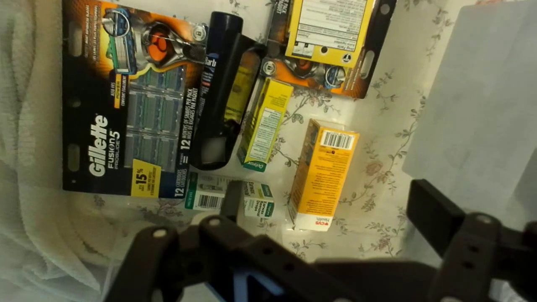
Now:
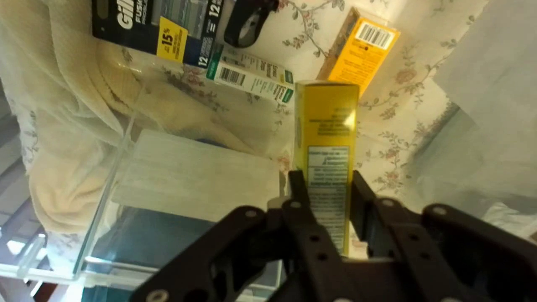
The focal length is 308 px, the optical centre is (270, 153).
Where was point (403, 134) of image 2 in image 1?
[388, 222]
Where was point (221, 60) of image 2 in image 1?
[198, 188]
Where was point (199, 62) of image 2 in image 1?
[176, 193]
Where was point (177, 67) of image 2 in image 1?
[153, 202]
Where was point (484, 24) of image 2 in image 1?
[430, 117]
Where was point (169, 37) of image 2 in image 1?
[143, 176]
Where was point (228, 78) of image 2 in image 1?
[208, 204]
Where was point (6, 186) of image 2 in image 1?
out of view
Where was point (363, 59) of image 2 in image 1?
[333, 161]
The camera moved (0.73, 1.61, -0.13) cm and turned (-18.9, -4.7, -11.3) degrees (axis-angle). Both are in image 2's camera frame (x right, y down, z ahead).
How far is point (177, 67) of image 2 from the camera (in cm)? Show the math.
In image 1: (153, 202)
Lens distortion: small
Corrected for the turn = (153, 202) rotated by (18.9, 4.7, 11.3) degrees = (183, 79)
Parallax in y = 79 − 67 = 12 px
Pixels from centre = 79 − 153 = -74 px
Depth = (focal length × move down − pixels from centre × move ahead) / parallax = (308 × 1.61 − (-74) × (-0.13)) / 12 = (495.88 − 9.62) / 12 = 486.26 / 12 = 40.5 cm
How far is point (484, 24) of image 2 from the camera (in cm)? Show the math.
In image 1: (430, 117)
Lens distortion: small
Corrected for the turn = (430, 117) rotated by (18.9, 4.7, 11.3) degrees = (494, 43)
Parallax in y = 43 − 24 = 19 px
Pixels from centre = 43 − 153 = -110 px
Depth = (focal length × move down − pixels from centre × move ahead) / parallax = (308 × 1.61 − (-110) × (-0.13)) / 19 = (495.88 − 14.3) / 19 = 481.58 / 19 = 25.3 cm
